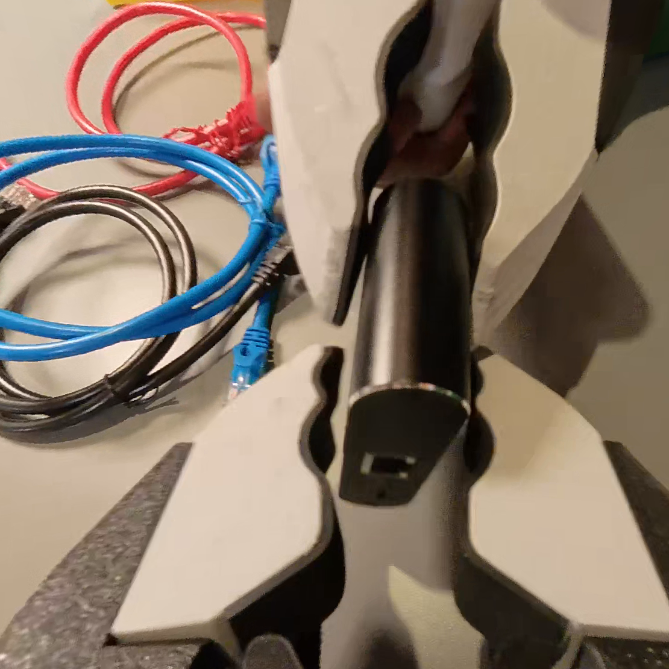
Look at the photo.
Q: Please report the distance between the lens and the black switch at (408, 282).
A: ~0.090 m
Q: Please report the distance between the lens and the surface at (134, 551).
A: ~0.073 m
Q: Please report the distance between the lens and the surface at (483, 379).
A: ~0.107 m
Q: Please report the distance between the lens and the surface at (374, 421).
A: ~0.084 m
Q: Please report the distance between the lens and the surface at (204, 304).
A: ~0.205 m
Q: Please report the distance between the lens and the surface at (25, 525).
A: ~0.186 m
